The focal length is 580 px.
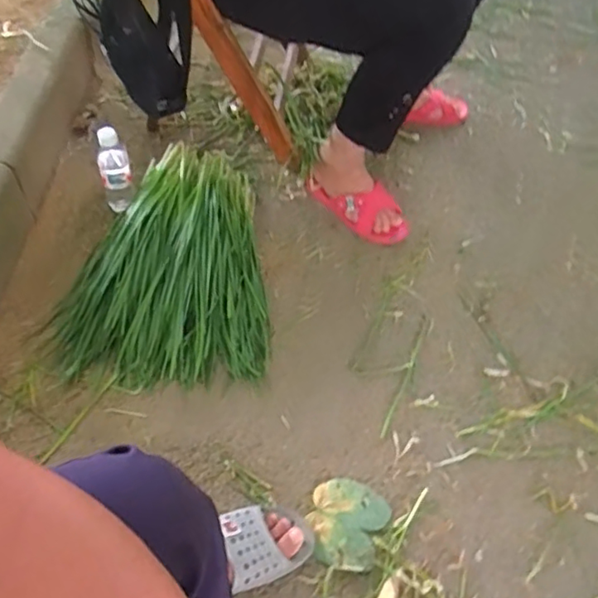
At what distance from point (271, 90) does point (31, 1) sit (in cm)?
67.3

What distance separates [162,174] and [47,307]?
12.46 inches

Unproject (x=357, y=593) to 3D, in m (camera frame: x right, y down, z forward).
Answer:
(0.077, 0.389, 0.748)

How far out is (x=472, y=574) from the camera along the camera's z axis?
783 millimetres

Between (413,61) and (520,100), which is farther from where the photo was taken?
(520,100)

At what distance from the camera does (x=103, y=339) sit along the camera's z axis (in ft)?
3.052

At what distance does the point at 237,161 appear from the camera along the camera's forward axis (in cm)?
127.2

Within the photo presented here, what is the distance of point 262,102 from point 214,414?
640 mm

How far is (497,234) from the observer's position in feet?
3.881

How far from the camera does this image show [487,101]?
57.16 inches

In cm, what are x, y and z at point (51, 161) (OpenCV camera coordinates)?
(-51.4, -28.5, 119.8)

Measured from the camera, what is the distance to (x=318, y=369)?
3.151ft

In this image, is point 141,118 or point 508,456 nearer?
point 508,456

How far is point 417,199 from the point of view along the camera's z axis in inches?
48.46

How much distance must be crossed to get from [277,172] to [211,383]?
51.4 centimetres

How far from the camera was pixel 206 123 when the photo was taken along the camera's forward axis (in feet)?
4.326

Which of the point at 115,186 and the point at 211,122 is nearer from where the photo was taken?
the point at 115,186

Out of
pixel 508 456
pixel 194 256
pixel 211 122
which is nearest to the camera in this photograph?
pixel 508 456

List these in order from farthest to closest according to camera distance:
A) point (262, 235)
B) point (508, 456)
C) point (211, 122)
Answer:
point (211, 122), point (262, 235), point (508, 456)

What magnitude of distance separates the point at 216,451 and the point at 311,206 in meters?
0.540

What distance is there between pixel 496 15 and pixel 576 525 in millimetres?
1349

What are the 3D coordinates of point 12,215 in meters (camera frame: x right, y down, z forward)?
(-0.518, -0.150, 1.027)

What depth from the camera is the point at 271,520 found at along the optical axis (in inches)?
30.75
